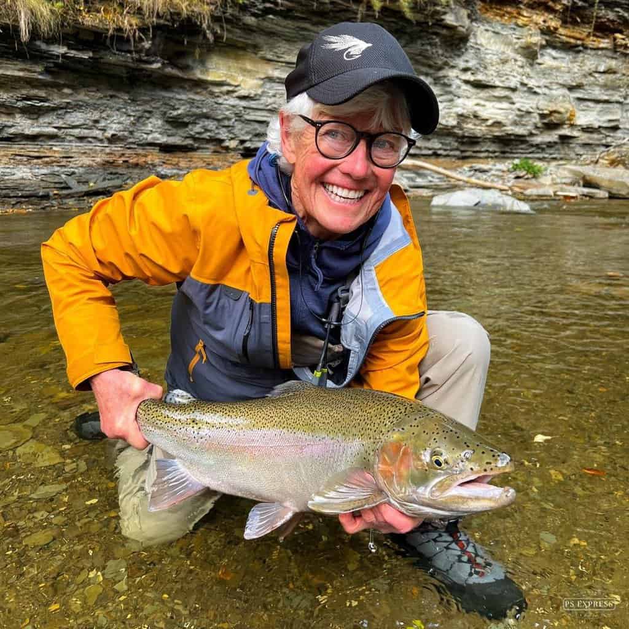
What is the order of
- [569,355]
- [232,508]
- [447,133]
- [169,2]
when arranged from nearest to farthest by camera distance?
[232,508]
[569,355]
[169,2]
[447,133]

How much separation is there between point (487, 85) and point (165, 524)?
72.7 feet

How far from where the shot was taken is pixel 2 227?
9.43m

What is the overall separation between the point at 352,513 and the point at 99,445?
5.15ft

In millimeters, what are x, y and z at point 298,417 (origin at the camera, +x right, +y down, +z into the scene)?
(-59, 388, 2035)

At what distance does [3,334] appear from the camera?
4.31m

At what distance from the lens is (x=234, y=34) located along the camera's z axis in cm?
1566

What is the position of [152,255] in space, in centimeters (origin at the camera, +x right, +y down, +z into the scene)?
(-65, -24, 216)

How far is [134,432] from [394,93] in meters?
1.67

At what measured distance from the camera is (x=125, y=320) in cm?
477

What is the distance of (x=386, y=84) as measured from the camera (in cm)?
201

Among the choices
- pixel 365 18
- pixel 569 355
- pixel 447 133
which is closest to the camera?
pixel 569 355

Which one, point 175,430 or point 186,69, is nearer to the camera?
point 175,430

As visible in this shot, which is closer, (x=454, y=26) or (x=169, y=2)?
(x=169, y=2)

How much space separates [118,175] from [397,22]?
1065 cm

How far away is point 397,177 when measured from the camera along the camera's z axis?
1744 centimetres

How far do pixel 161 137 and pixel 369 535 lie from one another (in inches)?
578

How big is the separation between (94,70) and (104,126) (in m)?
1.35

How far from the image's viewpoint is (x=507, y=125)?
2123cm

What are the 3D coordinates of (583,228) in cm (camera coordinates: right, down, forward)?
(524, -168, 1052)

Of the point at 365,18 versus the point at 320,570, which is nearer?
the point at 320,570

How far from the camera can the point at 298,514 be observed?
6.91ft

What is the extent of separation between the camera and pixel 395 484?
1.77 meters
